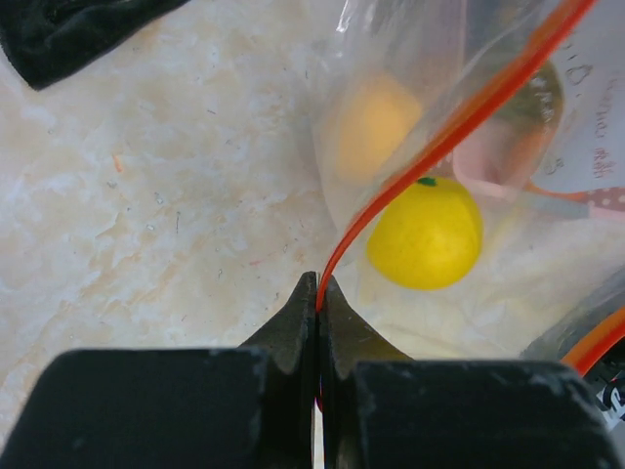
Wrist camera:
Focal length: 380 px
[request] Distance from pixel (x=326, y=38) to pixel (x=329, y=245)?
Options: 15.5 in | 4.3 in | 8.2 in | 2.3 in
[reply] 8.2 in
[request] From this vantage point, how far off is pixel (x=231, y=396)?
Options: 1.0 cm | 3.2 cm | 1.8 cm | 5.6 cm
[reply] 3.2 cm
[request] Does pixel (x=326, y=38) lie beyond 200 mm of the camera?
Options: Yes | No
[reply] Yes
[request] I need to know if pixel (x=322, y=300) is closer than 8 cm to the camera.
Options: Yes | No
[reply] No
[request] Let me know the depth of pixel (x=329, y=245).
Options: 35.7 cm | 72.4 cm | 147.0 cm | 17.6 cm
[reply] 35.7 cm
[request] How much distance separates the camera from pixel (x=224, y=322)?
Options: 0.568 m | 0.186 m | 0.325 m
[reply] 0.325 m
